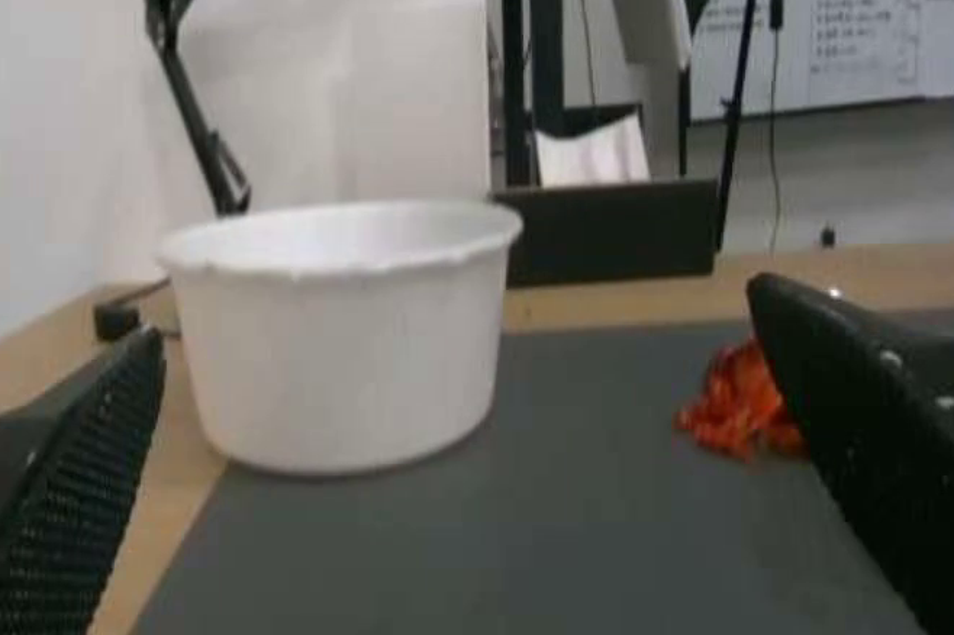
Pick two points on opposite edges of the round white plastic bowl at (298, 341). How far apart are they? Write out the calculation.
Actual size ≈ 18.6 cm
Opposite edges: (187, 351), (500, 325)
Size in pixels = sqrt((500 - 187)^2 + (351 - 325)^2) = 314 px
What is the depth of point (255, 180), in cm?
86.6
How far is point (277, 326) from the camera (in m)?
0.37
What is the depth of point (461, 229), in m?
0.53
